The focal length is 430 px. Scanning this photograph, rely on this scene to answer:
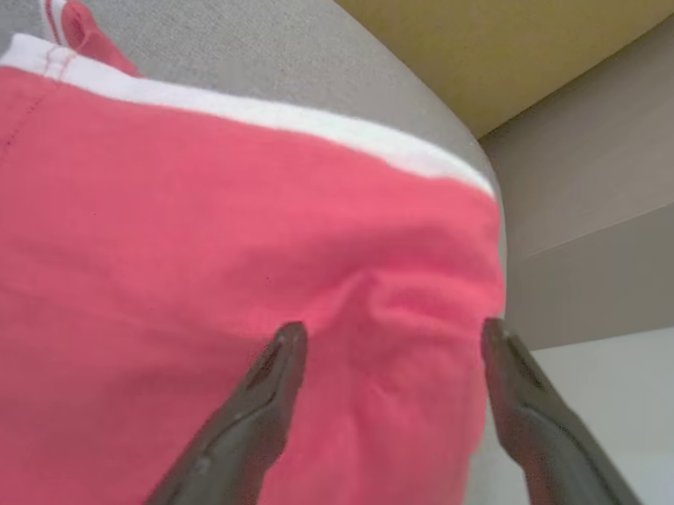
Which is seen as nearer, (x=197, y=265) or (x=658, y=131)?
(x=197, y=265)

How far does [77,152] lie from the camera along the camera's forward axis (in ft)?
0.566

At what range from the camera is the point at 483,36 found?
0.418 m

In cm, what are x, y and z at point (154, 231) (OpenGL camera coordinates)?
(-6.4, 0.7, -16.4)

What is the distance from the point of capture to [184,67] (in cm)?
25.2

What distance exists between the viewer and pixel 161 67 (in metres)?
0.243

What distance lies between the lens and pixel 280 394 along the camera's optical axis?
87 millimetres

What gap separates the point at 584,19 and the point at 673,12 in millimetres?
78

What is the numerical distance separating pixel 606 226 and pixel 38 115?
39.9cm

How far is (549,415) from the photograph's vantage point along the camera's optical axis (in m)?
0.070

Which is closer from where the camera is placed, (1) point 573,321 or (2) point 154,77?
(2) point 154,77

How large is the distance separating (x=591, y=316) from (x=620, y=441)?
168 mm

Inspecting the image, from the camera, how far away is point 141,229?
0.537 ft

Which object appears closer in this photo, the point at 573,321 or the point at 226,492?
the point at 226,492

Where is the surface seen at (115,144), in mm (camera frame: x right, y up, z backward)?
(-83, 40, -177)

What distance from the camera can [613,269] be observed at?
411mm

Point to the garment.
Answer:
(132, 282)
